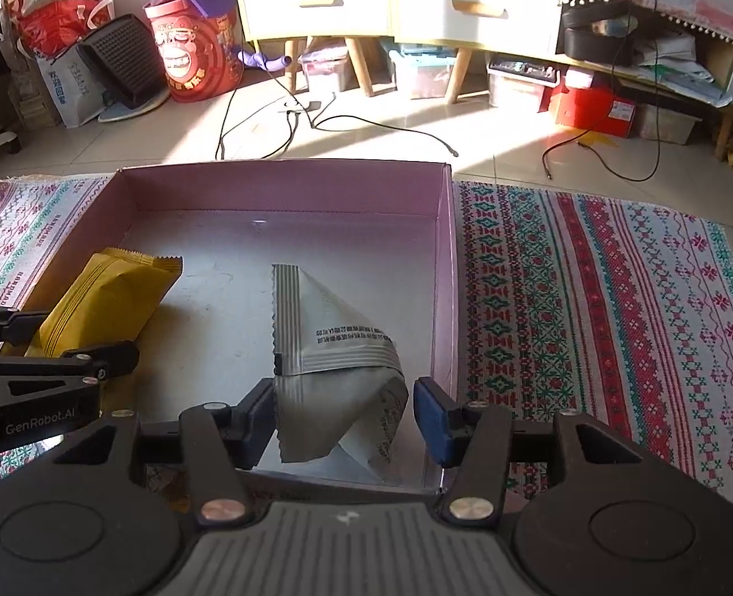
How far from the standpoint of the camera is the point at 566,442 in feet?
0.246

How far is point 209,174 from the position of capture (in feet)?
0.901

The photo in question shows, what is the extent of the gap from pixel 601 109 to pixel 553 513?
1141 mm

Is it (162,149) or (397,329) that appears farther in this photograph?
(162,149)

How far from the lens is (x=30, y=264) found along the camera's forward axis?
0.915 feet

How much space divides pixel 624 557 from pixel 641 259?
0.927 ft

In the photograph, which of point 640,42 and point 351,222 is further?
point 640,42

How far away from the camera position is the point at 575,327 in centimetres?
22.8

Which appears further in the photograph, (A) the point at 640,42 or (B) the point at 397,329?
(A) the point at 640,42

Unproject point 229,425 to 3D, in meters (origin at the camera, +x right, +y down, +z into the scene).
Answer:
(-0.034, 0.032, 0.098)

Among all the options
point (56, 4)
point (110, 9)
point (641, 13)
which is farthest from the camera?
point (110, 9)

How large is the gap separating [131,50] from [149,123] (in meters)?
0.302

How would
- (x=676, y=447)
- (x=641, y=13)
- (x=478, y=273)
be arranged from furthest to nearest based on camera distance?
(x=641, y=13) → (x=478, y=273) → (x=676, y=447)

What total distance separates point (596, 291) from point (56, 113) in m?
1.725

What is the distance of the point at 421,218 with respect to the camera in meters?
0.280

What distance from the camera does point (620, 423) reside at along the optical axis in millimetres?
189

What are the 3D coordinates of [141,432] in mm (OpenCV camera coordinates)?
(-50, 30, 81)

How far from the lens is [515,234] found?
275 mm

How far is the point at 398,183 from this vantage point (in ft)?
0.872

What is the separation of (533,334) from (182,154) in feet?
3.240

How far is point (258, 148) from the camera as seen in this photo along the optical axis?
0.927 m

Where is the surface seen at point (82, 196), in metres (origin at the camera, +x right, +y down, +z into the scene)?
(-0.271, -0.097, 0.328)

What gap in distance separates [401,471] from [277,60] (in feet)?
3.675
